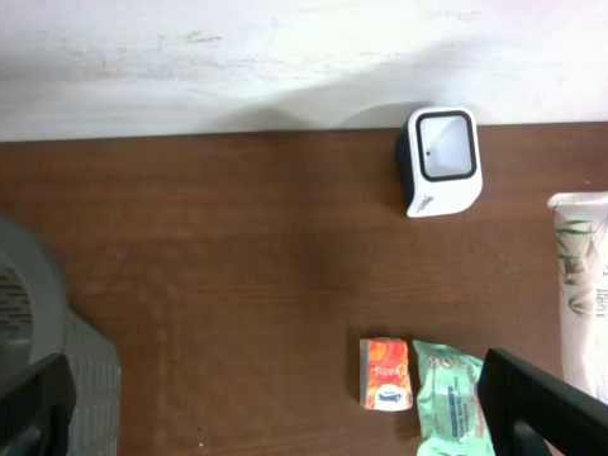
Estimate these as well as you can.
how far sideways is the packet near (451, 417) from the tool tip
A. 18.8cm to the left B. 18.8cm to the right
Answer: B
How far is the packet near (451, 417) beyond where the jaws currently end, along the gripper axis?
A. 40.7cm B. 69.1cm C. 24.0cm
Answer: C
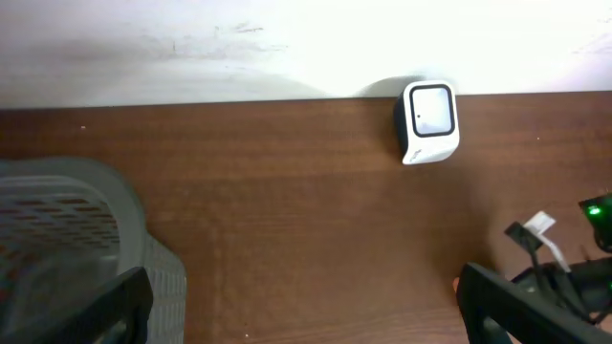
how far sideways is the grey basket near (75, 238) from the tool tip
A. 30.0cm to the left B. 30.0cm to the right
Answer: A
How far is the grey basket beyond where the jaws currently end, along the gripper axis?
A. 14.8cm B. 8.8cm C. 5.2cm D. 24.8cm
Answer: D
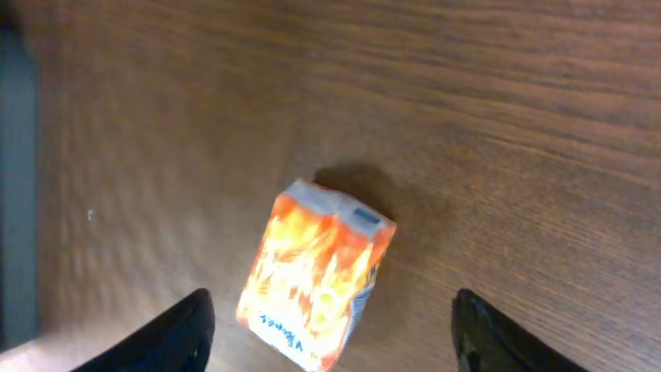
How far is the orange packet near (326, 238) beyond where the jaws currently end, along the gripper axis?
A. 2.4cm B. 4.5cm
Answer: B
